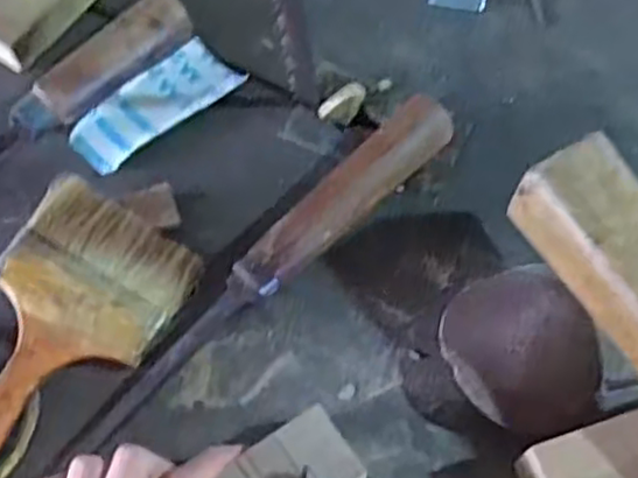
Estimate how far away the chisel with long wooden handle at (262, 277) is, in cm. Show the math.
Edge pixels: (57, 467), (442, 107)
True size ≈ 28.4 cm
Size in the image = √((442 - 57)² + (467 - 107)²) = 527 px
Focal length ≈ 790 px
Depth = focal length × true size / size in the image = 790 × 28.4 / 527 = 42.6 cm
